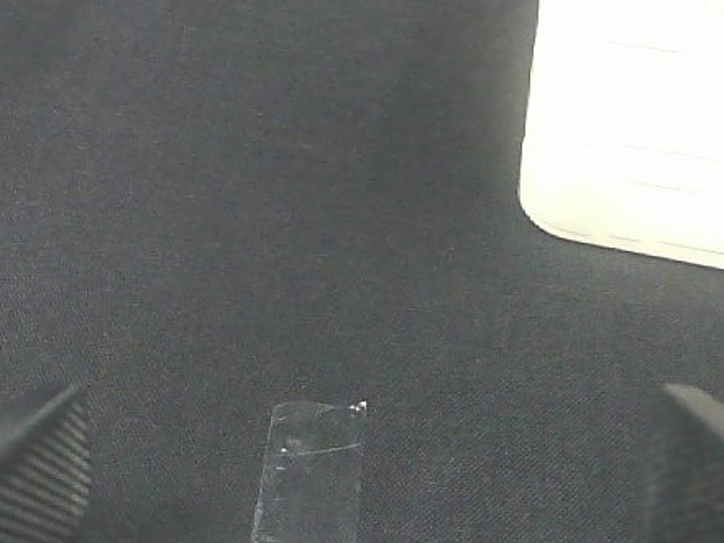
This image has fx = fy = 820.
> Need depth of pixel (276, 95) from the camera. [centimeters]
Roughly 52.5 centimeters
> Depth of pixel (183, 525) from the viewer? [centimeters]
Roughly 35.7 centimeters
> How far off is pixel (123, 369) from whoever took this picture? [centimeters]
Roughly 40.3 centimeters
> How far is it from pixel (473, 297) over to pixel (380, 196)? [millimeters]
Roughly 86 millimeters
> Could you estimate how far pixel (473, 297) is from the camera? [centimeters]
Roughly 42.8 centimeters
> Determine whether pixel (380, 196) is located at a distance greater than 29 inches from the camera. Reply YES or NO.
NO
